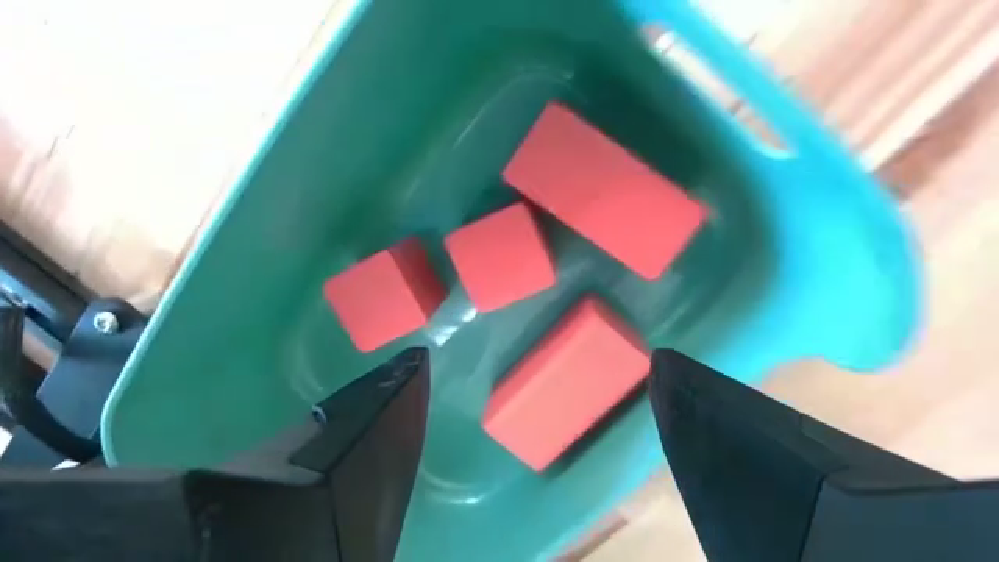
(1) Judging by the picture, is the orange block at (584,367) right of the gripper or left of it?
Solution: right
(2) If the gripper moves 7 inches forward, will its fingertips overshoot the orange-red block at (386,295)?
Solution: yes
(3) Suppose the gripper slides to the right. Is it moving away from the orange-red block at (386,295)?
Solution: yes
